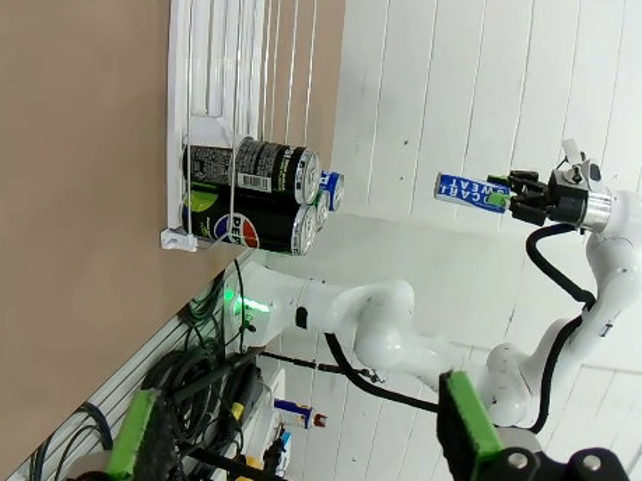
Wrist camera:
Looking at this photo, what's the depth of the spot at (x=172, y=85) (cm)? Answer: 46.6 cm
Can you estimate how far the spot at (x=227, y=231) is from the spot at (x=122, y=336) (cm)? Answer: 15.1 cm
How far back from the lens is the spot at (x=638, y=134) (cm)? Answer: 180.4 cm
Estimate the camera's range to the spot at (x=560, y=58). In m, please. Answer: 1.792 m
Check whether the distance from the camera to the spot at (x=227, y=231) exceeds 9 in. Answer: yes
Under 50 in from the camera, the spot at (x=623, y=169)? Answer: no
